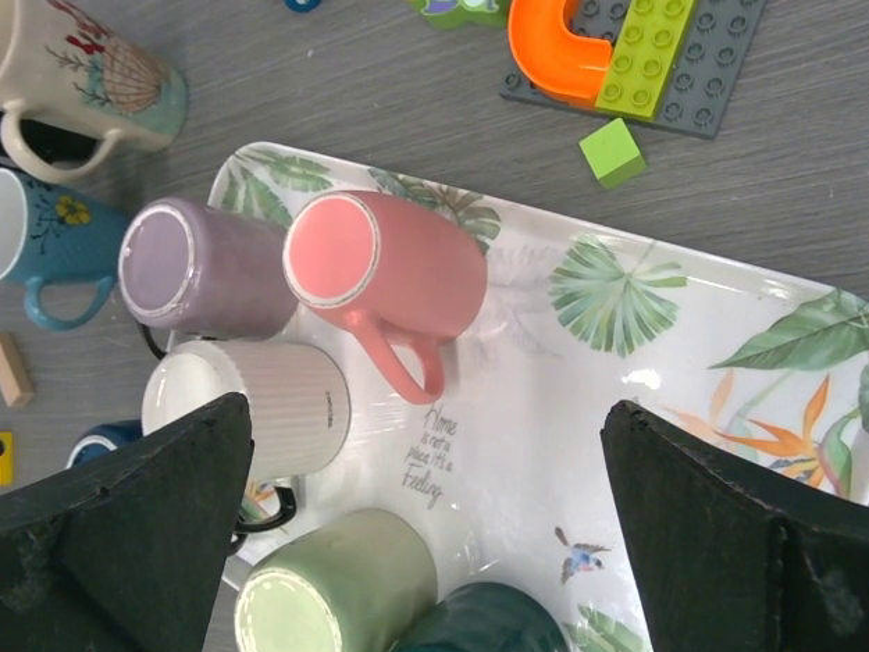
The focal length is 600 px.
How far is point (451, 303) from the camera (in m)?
0.336
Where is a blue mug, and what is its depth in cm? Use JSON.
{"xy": [41, 232], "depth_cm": 41.9}
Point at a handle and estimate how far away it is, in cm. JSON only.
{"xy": [29, 160], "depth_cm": 39.4}
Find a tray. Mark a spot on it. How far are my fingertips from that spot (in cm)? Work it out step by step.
Where the fingertips would meet: at (425, 414), depth ≈ 14.9 cm
Tray: at (750, 351), depth ≈ 30.1 cm
Forward = object depth − fingertip depth = 30.1 − 14.9 = 15.2 cm
Right of the fingertips ≈ 16.0 cm
Down from the fingertips ≈ -1.3 cm
Total distance = √(forward² + right² + down²) = √(15.2² + 16.0² + (-1.3)²) = 22.1 cm
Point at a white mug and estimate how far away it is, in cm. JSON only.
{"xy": [38, 63], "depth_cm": 38.4}
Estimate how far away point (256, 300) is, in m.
0.394
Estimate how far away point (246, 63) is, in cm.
46.7
